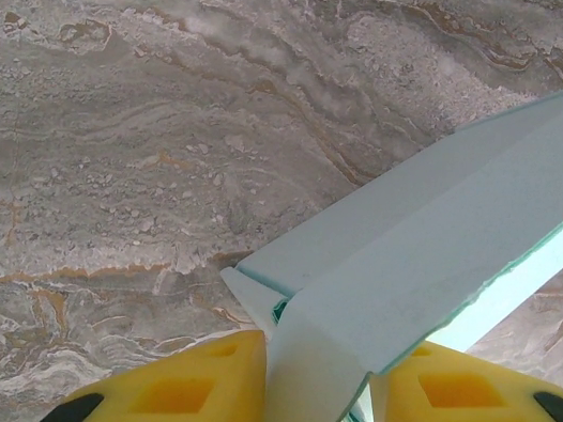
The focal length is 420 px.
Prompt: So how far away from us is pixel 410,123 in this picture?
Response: Approx. 0.234 m

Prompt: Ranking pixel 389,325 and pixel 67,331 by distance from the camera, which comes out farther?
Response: Pixel 67,331

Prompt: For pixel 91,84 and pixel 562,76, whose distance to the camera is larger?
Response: Pixel 562,76

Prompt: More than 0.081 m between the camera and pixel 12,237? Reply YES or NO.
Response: YES

